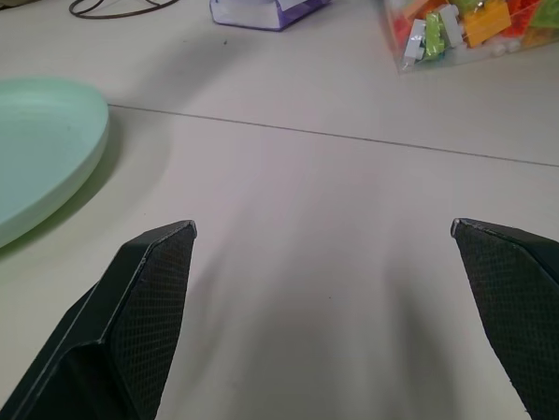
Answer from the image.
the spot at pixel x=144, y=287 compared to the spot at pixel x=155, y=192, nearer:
spot at pixel x=144, y=287
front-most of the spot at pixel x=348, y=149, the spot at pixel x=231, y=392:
spot at pixel x=231, y=392
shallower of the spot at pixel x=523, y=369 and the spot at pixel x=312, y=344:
spot at pixel x=523, y=369
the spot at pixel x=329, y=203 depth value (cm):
21
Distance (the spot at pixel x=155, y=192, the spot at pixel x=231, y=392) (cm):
13
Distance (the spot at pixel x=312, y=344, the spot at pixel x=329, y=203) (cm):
8
